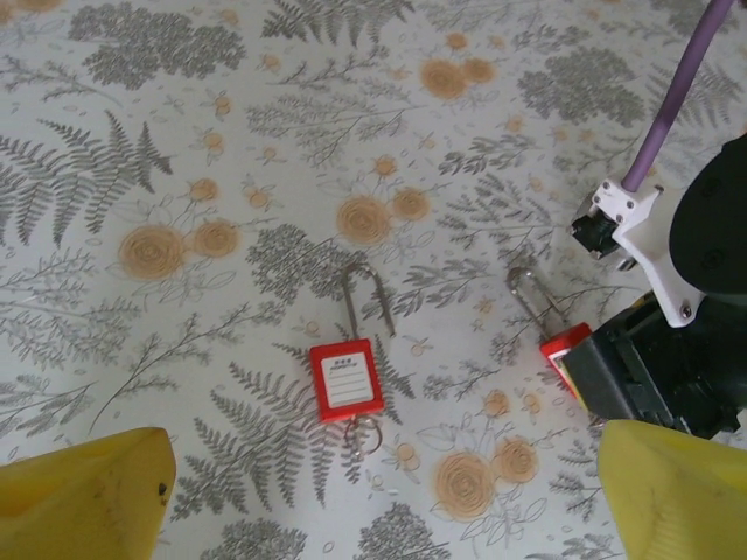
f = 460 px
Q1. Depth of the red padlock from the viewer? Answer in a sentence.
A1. Its depth is about 27.5 centimetres.

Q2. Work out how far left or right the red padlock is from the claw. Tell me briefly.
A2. Close to 2.1 centimetres to the left.

